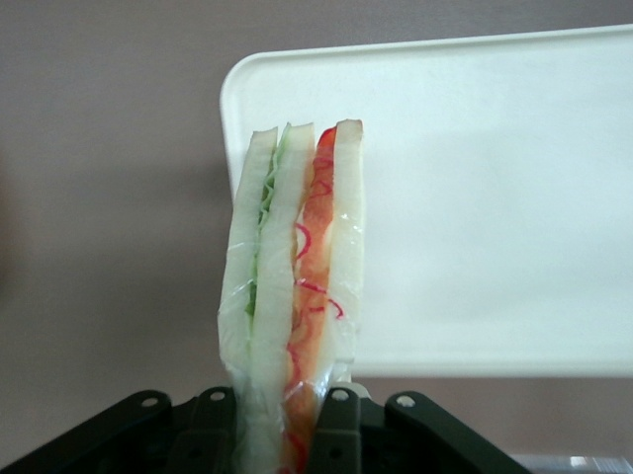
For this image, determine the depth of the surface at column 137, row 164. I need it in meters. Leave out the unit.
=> 0.307
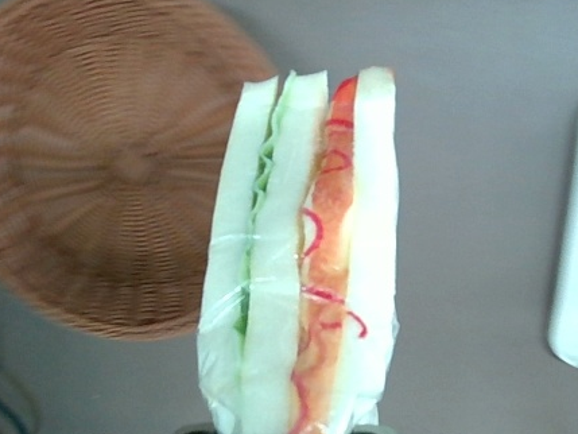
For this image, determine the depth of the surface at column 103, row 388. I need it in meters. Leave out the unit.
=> 0.542
